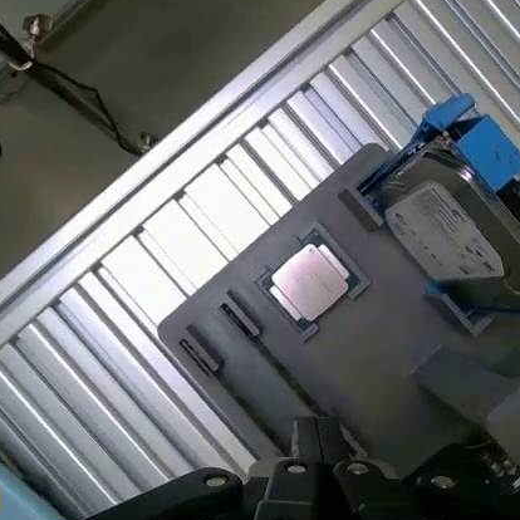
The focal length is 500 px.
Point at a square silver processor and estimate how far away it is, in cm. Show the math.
Location: (310, 283)
Endpoints: (283, 306), (337, 259)
Size in pixels = sqrt((337 - 283)**2 + (306 - 259)**2) = 72 px
Real size ~ 4.9 cm
Distance = focal length * real size / size in pixels = 500 * 4.9 / 72 = 34.0 cm
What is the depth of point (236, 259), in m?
0.349
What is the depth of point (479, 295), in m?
0.291
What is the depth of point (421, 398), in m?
0.351
